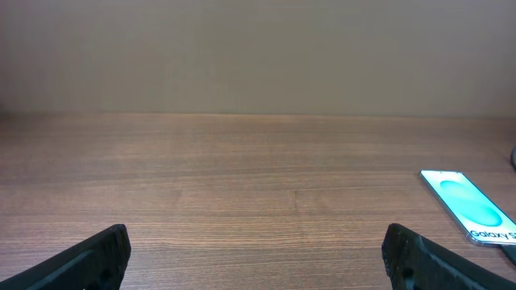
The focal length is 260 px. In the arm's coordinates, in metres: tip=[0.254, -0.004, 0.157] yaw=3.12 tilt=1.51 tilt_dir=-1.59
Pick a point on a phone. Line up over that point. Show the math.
Phone: pixel (486, 225)
Going straight down, the gripper lands: below the picture
Gap right in the picture ≈ 0.296 m
Gap up in the picture ≈ 0.172 m
Picture right, in the arm's axes = (cos(yaw), sin(yaw)) = (cos(3.12), sin(3.12)) = (-1.000, 0.022)
Picture up, in the arm's axes = (-sin(yaw), cos(yaw)) = (-0.022, -1.000)
Move = gap right · picture right + gap up · picture up = 0.296 · (-1.000, 0.022) + 0.172 · (-0.022, -1.000) = (-0.300, -0.165) m
Goal = tip + move = (0.254, -0.004) + (-0.300, -0.165) = (-0.046, -0.169) m
Distance to move = √((-0.300)² + (-0.165)²) = 0.342 m
Lined up to begin with (within 0.02 m)? 0.342 ≥ 0.02, so no
